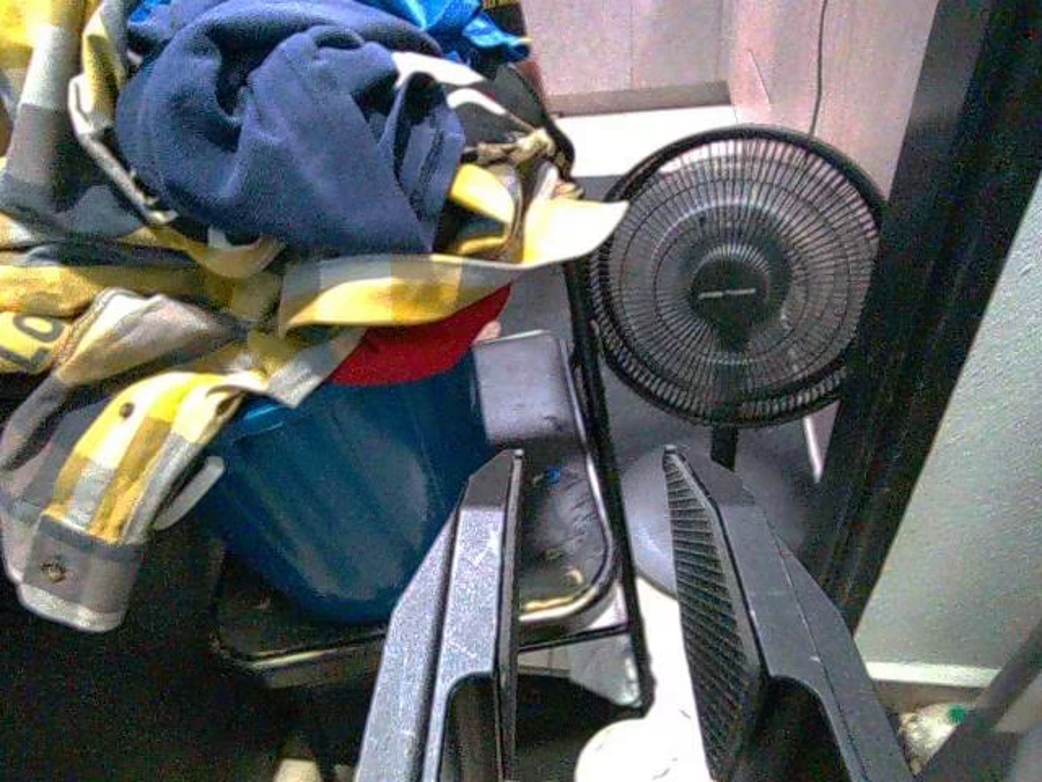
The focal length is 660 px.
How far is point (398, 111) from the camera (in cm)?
30.3
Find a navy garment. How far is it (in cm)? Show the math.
Position in the image: (266, 121)
Edge pixels: (120, 99), (462, 140)
Apparent span = sqrt((462 - 120)**2 + (140 - 99)**2) = 344 px
Physical span ~ 14.9 cm
Distance from the camera = focal length * physical span / apparent span = 660 * 14.9 / 344 = 28.6 cm
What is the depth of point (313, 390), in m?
0.351
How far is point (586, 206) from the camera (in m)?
0.370
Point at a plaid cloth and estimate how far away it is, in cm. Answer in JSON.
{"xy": [150, 321], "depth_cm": 34.5}
